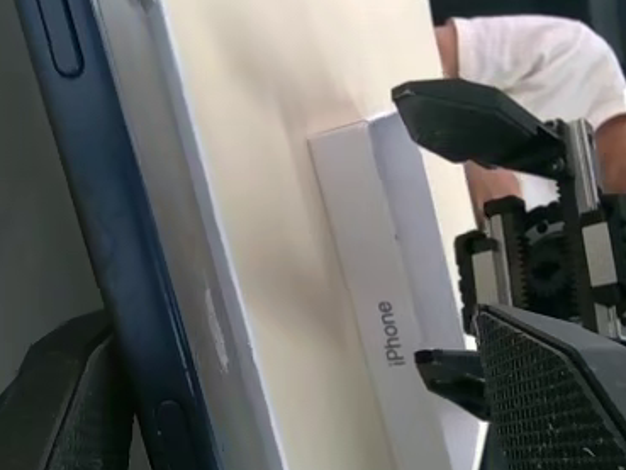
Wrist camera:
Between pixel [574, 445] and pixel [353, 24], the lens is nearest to pixel [574, 445].
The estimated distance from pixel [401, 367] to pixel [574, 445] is 24.1 centimeters.
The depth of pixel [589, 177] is 22.6 centimeters.
